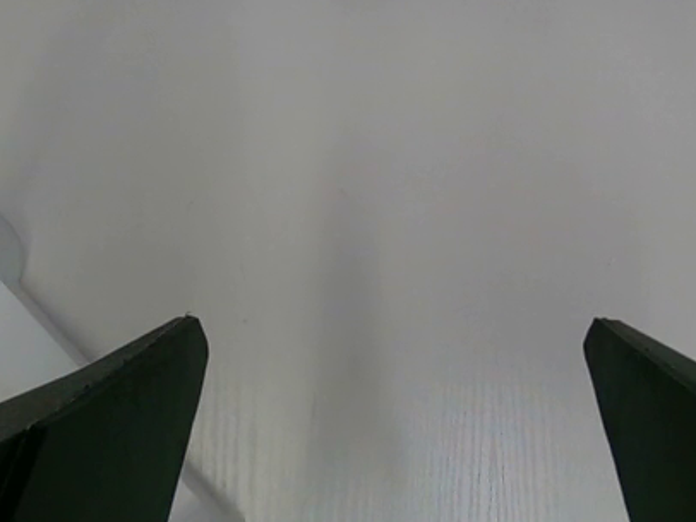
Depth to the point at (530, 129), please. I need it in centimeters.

35.5 cm

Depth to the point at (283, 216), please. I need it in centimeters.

34.4 cm

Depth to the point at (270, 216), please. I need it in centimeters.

34.4 cm

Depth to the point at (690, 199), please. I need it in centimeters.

34.7 cm

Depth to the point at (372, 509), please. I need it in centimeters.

31.5 cm

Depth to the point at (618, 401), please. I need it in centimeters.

12.8 cm

